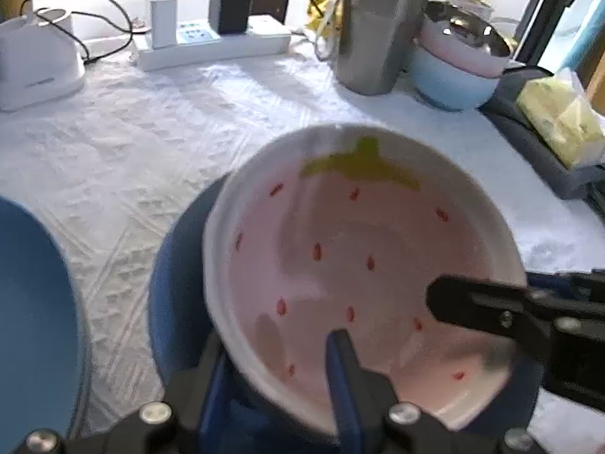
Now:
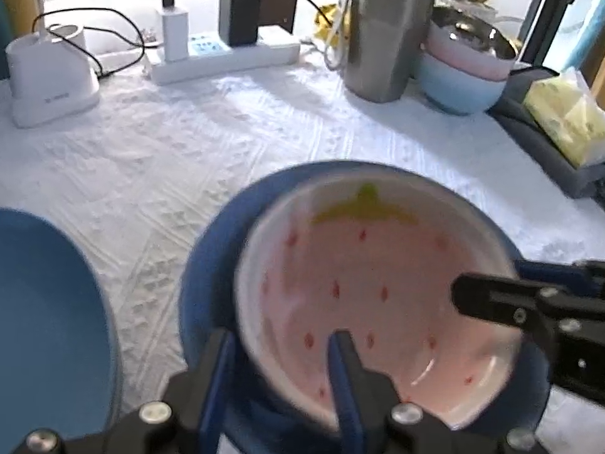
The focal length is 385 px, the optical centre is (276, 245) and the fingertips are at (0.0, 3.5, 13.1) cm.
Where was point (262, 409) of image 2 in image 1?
[240, 408]
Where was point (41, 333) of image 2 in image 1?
[13, 322]
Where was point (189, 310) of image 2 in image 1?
[162, 300]
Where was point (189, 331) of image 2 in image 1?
[162, 321]
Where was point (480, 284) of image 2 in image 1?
[461, 286]
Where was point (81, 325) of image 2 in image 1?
[52, 314]
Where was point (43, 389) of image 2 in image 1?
[14, 380]
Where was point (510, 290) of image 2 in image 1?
[493, 293]
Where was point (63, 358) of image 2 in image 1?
[34, 349]
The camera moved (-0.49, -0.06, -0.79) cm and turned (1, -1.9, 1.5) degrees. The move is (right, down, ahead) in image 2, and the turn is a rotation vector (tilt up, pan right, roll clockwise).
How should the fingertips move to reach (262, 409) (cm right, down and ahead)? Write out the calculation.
Same point in image 1: (240, 408)
Lens distortion: too large to triangulate
Depth ≈ 12.6 cm
Right of the camera ≈ -0.5 cm
Down from the camera ≈ 5.7 cm
Offset = (right, down, depth) - fingertips = (-0.5, 5.7, 12.6) - (0.0, 3.5, 13.1) = (-0.5, 2.2, -0.5) cm
If I closed now, would that point be between the fingertips? no
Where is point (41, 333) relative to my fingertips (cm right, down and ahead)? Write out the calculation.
Same point in image 1: (13, 322)
Lens distortion: too large to triangulate
Depth ≈ 18.4 cm
Right of the camera ≈ -13.3 cm
Down from the camera ≈ 5.0 cm
Offset = (right, down, depth) - fingertips = (-13.3, 5.0, 18.4) - (0.0, 3.5, 13.1) = (-13.3, 1.5, 5.3) cm
If I closed now, would that point be between the fingertips? no
